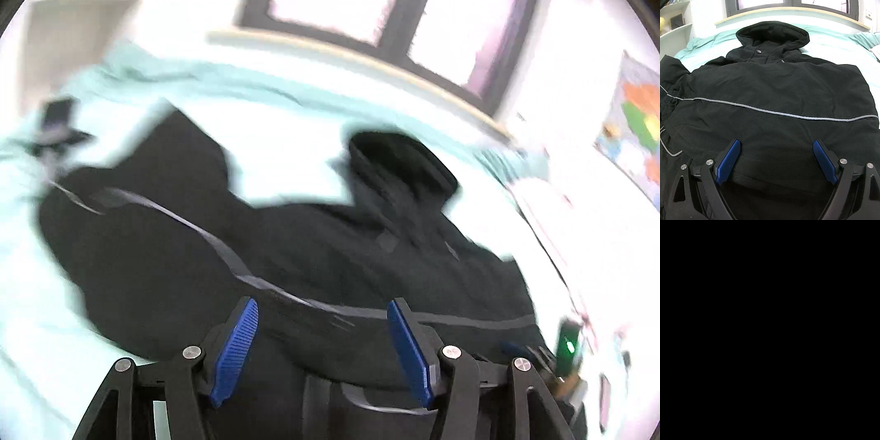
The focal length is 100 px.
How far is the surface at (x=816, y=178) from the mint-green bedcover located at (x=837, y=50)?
46.6 cm

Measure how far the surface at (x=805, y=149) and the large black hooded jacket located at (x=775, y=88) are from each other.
9.2 cm

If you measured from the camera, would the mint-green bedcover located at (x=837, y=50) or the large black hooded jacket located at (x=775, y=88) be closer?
the large black hooded jacket

